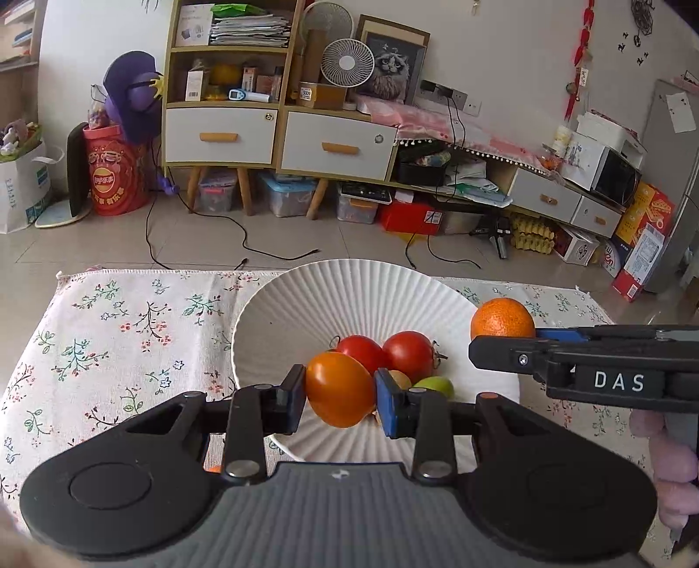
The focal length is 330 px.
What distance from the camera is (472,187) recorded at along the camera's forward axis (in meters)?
1.103

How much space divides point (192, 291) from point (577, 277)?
167.8 cm

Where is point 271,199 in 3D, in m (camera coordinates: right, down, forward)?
(-0.245, -0.356, 1.110)

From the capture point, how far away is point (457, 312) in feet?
0.888

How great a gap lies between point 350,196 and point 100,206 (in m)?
0.924

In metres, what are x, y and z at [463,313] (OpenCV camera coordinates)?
(0.107, 0.013, 0.269)

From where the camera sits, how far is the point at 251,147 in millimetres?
903

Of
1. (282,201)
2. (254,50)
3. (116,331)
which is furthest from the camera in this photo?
(282,201)

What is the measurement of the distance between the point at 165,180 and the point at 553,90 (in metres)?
1.755

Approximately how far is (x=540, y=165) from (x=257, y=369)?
1.402 metres

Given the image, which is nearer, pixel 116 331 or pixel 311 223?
pixel 116 331

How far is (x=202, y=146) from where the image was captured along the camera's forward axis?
862mm

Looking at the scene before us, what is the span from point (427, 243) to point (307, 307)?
100.0 cm

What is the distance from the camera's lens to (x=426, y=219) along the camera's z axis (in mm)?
1175

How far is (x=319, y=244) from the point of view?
3.381ft

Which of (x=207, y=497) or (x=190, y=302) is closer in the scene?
(x=207, y=497)

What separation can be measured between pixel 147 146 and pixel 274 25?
0.628m

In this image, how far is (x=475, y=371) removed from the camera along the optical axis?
0.231m

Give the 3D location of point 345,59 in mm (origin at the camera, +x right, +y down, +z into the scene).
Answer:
(20, -789, 860)

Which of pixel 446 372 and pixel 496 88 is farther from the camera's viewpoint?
pixel 496 88

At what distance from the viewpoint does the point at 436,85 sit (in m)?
1.066

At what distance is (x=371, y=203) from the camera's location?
1130 millimetres

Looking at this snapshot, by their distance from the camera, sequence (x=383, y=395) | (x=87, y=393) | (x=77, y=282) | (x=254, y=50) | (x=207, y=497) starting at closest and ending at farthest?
(x=207, y=497) < (x=383, y=395) < (x=87, y=393) < (x=77, y=282) < (x=254, y=50)
